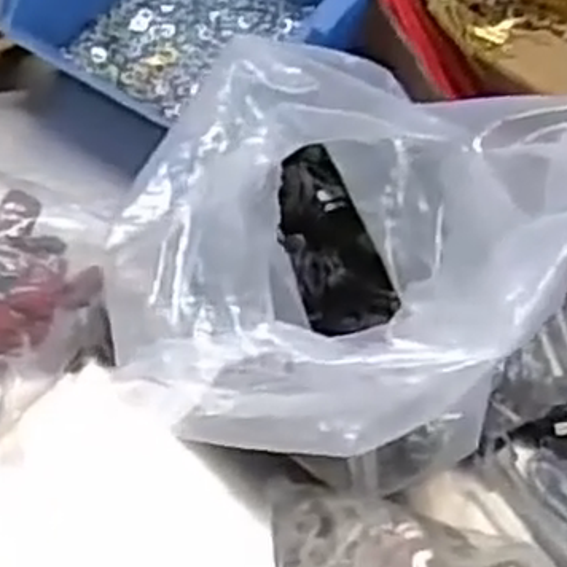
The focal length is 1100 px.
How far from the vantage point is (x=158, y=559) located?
0.398 metres

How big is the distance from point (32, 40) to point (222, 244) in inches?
8.78

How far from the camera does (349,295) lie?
15.68 inches

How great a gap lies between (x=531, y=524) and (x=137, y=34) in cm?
28.2

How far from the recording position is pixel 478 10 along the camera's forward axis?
53.2cm

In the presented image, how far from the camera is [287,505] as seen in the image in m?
0.388

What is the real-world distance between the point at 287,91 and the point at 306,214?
45 mm

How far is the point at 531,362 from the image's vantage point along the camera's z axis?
430 millimetres

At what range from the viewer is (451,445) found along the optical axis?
38.0 cm

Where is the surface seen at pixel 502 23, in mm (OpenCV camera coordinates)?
(103, -123, 535)

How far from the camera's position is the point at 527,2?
538 mm

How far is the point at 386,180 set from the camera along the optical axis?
1.349ft

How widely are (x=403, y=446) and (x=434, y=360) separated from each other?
95 millimetres

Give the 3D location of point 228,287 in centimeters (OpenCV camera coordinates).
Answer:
(-1.5, 0.1, 29.8)

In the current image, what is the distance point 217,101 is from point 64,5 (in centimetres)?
15.0

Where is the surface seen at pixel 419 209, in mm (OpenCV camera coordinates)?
(48, -26, 401)

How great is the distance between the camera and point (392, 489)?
15.15 inches
